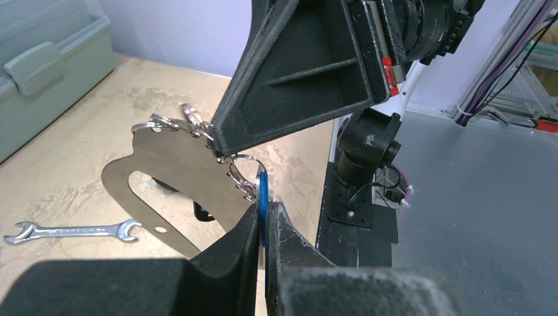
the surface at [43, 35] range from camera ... 47.2 centimetres
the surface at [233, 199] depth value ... 14.4 centimetres
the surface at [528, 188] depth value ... 54.5 centimetres
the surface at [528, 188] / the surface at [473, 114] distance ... 19.6 centimetres
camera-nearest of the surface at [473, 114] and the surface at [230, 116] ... The surface at [230, 116]
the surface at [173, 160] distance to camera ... 13.4 centimetres
